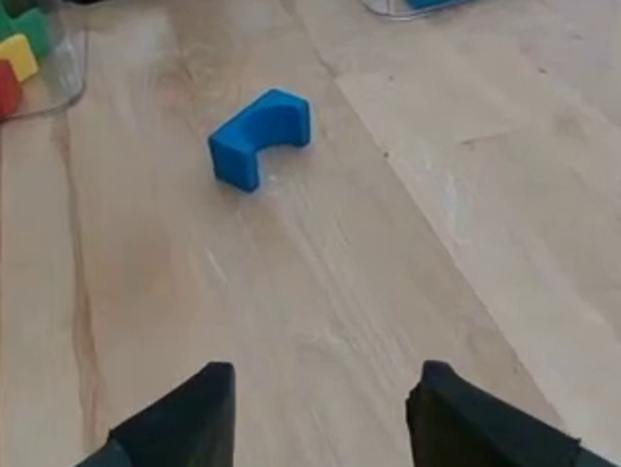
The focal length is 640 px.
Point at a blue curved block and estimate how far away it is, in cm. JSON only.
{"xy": [271, 123], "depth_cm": 39.2}
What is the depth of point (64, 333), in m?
0.324
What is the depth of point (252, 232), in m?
0.359
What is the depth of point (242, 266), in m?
0.343
